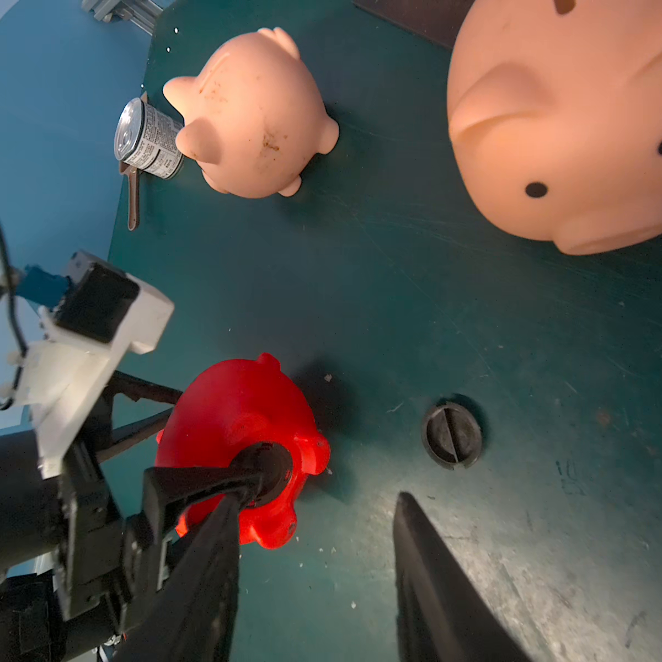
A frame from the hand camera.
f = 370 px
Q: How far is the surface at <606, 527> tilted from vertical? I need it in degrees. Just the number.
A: 90
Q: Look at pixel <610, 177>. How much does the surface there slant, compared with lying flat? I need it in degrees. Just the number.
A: 61
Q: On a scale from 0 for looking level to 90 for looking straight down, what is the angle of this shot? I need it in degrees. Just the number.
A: 53
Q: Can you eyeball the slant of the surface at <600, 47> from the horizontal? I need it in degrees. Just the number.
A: 13
